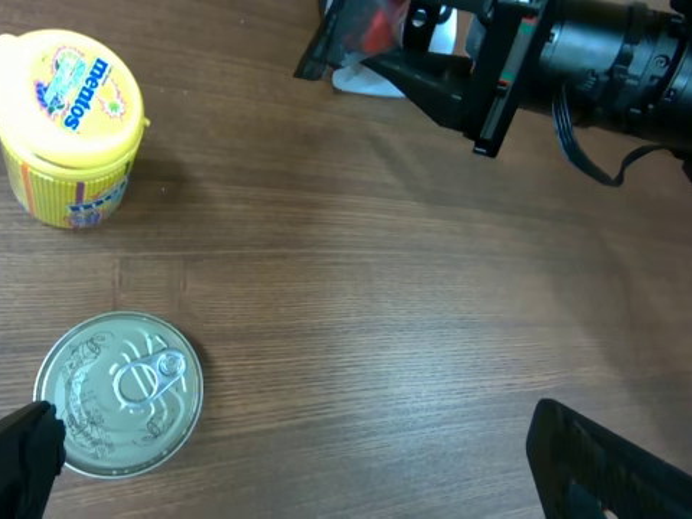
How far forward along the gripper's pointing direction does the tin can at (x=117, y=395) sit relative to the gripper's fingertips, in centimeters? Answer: 9.7
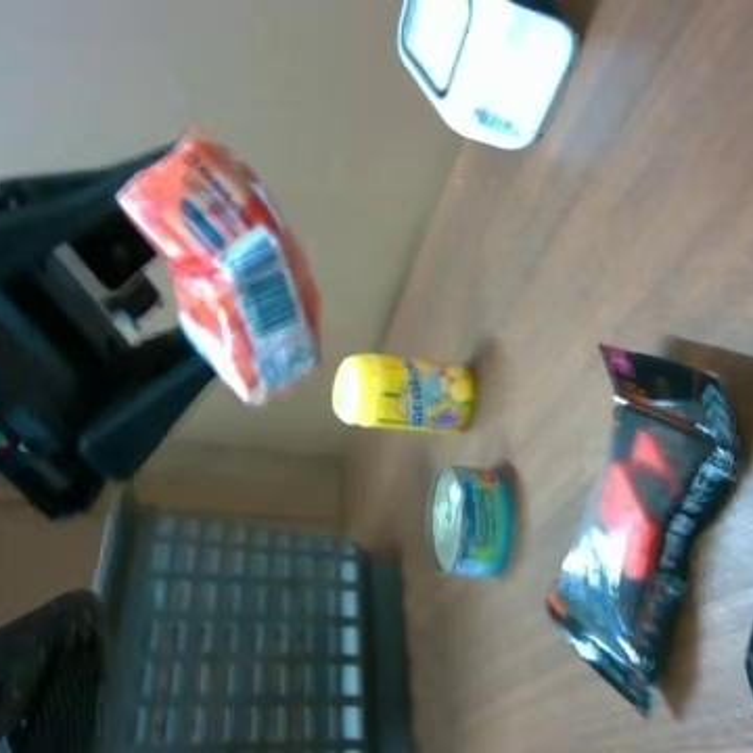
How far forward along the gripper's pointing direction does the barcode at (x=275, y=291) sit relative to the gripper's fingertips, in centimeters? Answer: 9.7
